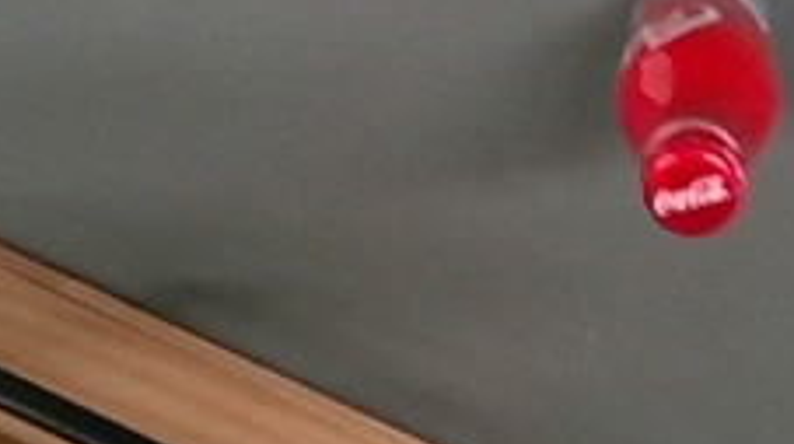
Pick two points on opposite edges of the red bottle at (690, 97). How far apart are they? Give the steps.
Physical size ≈ 5.2 cm
Edge pixels: (617, 97), (778, 97)
Apparent size = 778 - 617 = 161 px
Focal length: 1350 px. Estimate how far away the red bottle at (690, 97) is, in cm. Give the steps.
Depth = focal length × physical size / apparent size = 1350 × 5.2 / 161 = 43.6 cm
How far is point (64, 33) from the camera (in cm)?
54.9
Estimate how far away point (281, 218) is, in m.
0.567
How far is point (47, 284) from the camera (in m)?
0.564
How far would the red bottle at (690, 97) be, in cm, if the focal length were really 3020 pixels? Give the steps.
Depth = focal length × physical size / apparent size = 3020 × 5.2 / 161 = 97.5 cm
